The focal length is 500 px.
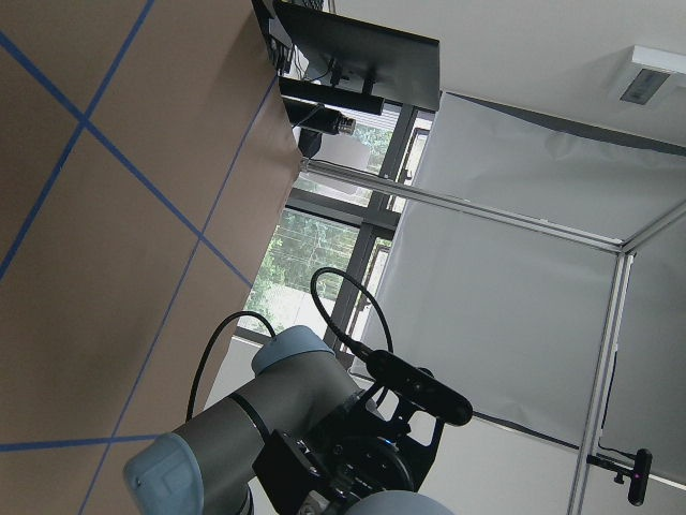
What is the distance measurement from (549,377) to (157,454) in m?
2.434

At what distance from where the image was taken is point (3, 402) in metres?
0.605

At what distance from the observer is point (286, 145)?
4.250 ft

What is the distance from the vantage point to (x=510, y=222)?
4.410ft

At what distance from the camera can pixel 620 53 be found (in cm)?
229.9

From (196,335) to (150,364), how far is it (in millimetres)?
167

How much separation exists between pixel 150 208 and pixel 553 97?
257.5cm

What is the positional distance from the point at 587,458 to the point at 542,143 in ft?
7.110

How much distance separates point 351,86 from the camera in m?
1.253

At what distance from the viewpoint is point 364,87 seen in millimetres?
1161

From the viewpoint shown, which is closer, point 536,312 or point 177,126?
point 177,126

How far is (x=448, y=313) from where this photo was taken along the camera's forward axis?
262.0cm

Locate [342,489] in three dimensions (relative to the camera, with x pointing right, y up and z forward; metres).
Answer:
(0.000, -0.127, 0.275)

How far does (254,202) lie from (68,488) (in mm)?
687

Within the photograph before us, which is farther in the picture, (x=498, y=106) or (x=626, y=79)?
(x=498, y=106)

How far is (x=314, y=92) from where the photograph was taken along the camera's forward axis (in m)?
1.165

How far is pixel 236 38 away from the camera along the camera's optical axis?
88.6cm

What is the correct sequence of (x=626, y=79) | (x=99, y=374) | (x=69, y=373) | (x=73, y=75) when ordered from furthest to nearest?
(x=626, y=79) > (x=99, y=374) > (x=69, y=373) > (x=73, y=75)

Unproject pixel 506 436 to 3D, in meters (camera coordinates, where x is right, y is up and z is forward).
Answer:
(0.772, -0.833, 2.348)

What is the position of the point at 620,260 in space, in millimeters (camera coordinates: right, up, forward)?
(711, -1, 1275)

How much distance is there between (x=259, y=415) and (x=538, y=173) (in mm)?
2741

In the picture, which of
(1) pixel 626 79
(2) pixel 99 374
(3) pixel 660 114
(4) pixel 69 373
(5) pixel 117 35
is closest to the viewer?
(5) pixel 117 35

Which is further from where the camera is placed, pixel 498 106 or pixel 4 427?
pixel 498 106
